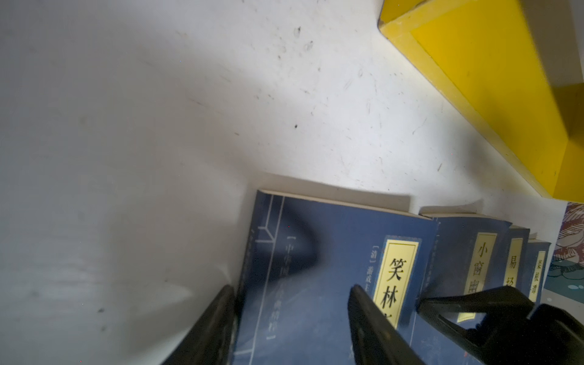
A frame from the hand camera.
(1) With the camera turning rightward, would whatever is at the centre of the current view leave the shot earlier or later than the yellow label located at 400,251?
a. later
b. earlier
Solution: b.
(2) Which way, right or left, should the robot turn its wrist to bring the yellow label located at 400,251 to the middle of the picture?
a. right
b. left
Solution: a.
